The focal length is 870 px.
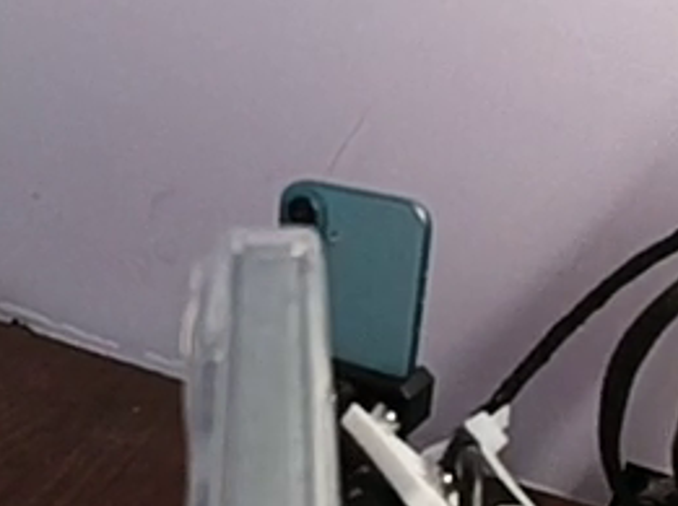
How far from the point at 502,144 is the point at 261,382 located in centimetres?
63.4

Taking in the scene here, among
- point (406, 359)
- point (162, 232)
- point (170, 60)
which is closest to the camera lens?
point (406, 359)

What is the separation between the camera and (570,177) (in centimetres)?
67.2

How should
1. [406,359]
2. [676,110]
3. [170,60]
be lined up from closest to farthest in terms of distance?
[406,359]
[676,110]
[170,60]

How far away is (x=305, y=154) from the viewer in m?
0.736

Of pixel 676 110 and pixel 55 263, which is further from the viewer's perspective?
pixel 55 263

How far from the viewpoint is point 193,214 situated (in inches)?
31.06

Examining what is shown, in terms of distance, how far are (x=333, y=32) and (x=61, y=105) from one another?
28.1 centimetres

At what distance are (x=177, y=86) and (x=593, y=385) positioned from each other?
1.445 feet

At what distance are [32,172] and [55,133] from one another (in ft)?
0.171

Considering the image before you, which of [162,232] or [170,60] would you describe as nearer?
[170,60]

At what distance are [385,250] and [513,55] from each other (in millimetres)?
343

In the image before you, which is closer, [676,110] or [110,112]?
[676,110]

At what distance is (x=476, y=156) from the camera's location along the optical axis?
691 mm

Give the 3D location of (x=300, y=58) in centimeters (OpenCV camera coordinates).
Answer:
(-3.1, -16.2, 71.4)

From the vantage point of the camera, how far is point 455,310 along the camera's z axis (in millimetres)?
733

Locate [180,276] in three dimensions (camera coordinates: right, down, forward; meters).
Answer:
(-0.149, 0.021, 0.812)

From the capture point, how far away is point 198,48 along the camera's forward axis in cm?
73.9

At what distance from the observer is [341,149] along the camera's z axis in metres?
0.725

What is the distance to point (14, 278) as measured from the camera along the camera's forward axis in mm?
881

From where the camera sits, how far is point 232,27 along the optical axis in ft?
2.373

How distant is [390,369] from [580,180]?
34.8 centimetres

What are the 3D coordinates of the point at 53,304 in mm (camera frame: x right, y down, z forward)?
(-296, 52, 872)
